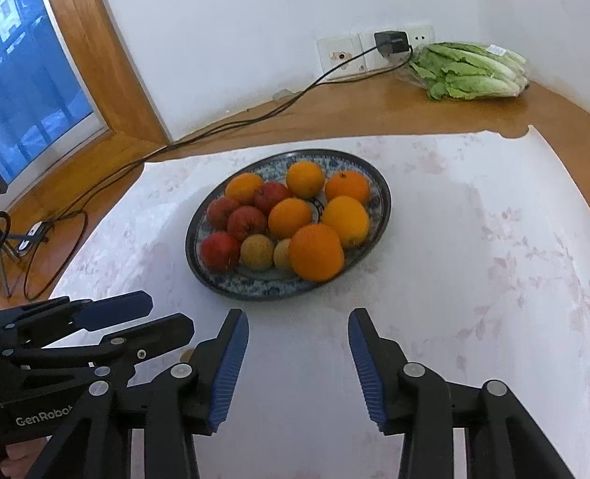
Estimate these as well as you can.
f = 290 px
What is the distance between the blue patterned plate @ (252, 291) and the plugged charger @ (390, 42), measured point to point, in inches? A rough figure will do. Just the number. 19
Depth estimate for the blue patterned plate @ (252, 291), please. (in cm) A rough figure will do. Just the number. 19
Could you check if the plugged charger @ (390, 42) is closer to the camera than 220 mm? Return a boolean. false
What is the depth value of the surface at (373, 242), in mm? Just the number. 185
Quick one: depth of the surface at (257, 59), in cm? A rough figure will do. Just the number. 46
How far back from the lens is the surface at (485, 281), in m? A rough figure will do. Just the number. 0.16
